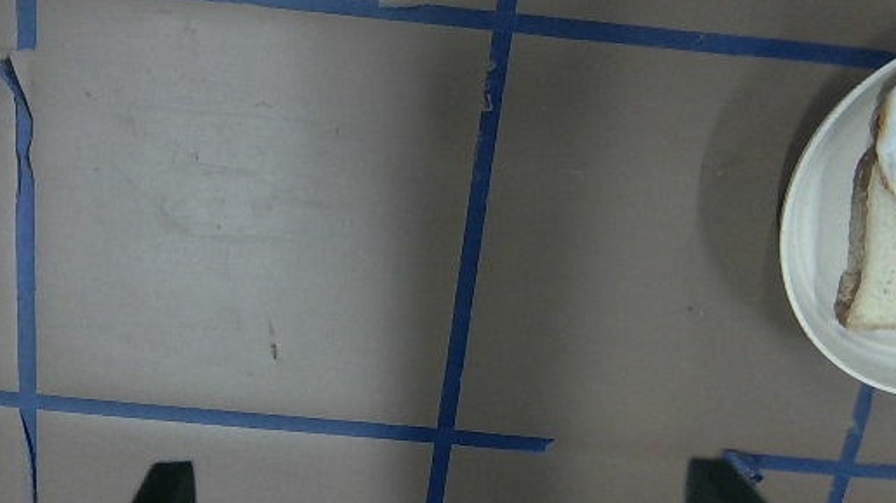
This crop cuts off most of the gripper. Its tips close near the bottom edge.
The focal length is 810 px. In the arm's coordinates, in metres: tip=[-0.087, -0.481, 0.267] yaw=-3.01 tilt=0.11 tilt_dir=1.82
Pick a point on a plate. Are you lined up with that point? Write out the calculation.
Plate: pixel (881, 358)
Going straight down, the gripper lands at: (390, 187)
Offset right in the image ~ 0.264 m
Offset up in the image ~ -0.100 m
Image right, in the arm's axes = (cos(yaw), sin(yaw)) = (cos(-3.01), sin(-3.01)) = (-0.991, -0.131)
Image up, in the arm's axes = (-sin(yaw), cos(yaw)) = (0.131, -0.991)
Move = offset right * image right + offset up * image up = 0.264 * (-0.991, -0.131) + (-0.100) * (0.131, -0.991) = (-0.275, 0.065) m
Target = tip + move = (-0.087, -0.481) + (-0.275, 0.065) = (-0.362, -0.416) m
Distance to move = sqrt((-0.275)**2 + 0.065**2) = 0.283 m
Lined up (within 0.02 m)? 0.283 >= 0.02, so no
